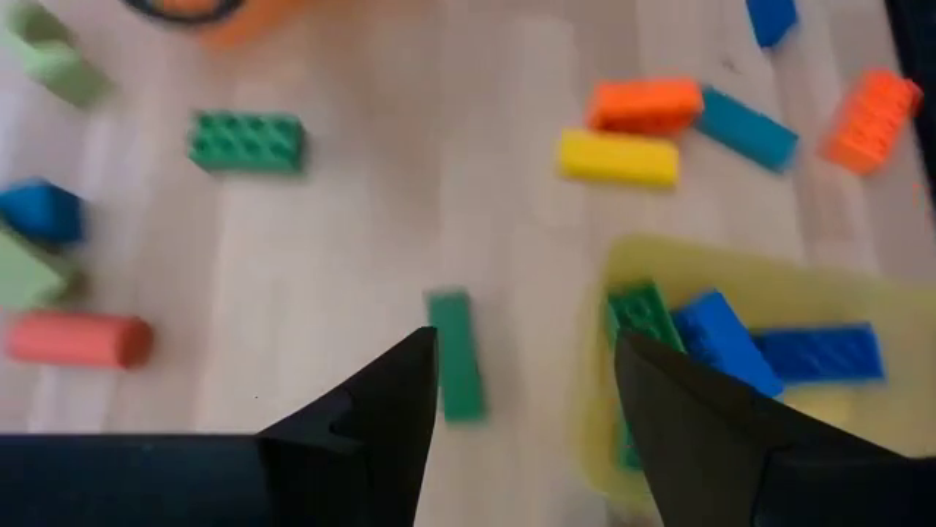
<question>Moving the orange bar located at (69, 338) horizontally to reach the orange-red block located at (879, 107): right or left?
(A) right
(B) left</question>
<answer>(A)</answer>
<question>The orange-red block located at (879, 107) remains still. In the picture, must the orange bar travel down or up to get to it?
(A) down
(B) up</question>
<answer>(B)</answer>
